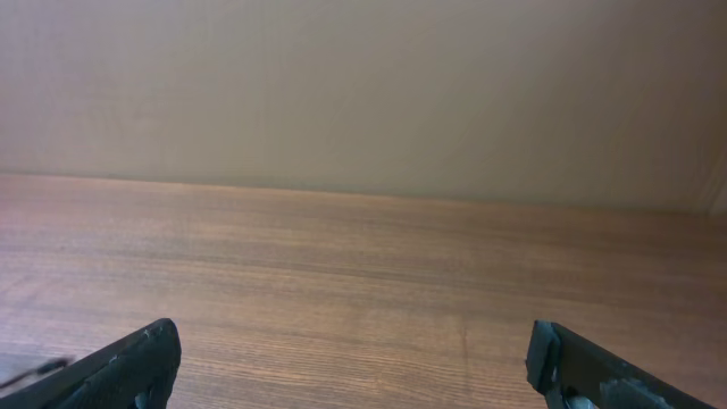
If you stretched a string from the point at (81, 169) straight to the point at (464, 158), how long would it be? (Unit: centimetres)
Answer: 70.3
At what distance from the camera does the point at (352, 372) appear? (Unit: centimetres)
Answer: 30.4
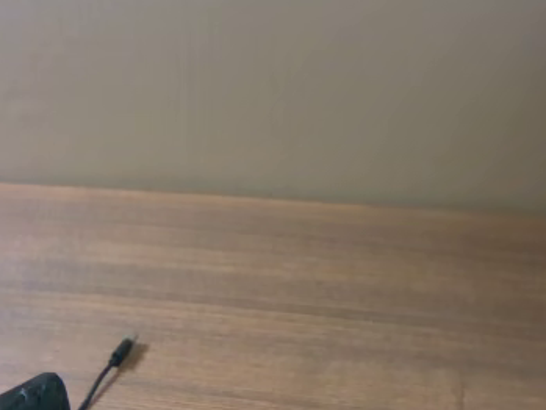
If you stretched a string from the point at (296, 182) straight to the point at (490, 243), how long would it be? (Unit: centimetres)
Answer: 24.6
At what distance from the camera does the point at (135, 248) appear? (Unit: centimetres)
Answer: 53.2
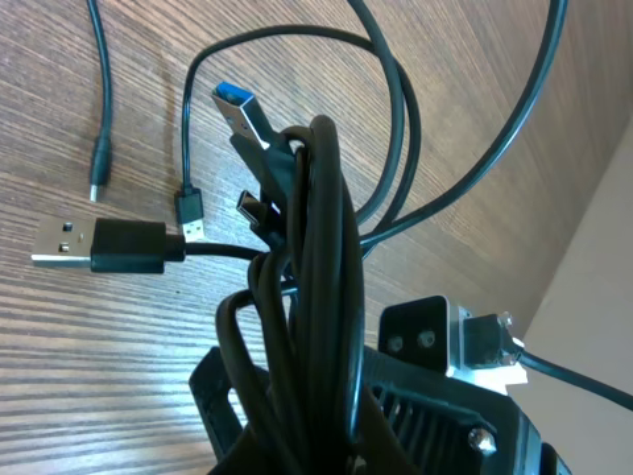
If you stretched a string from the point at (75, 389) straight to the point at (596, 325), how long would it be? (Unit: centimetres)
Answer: 80.1
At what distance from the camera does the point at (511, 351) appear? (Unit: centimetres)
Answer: 17.9
